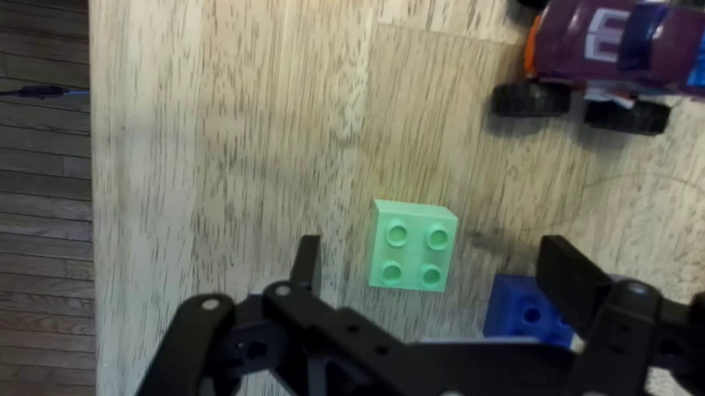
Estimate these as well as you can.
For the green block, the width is 3.2 centimetres.
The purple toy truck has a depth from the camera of 12.1 centimetres.
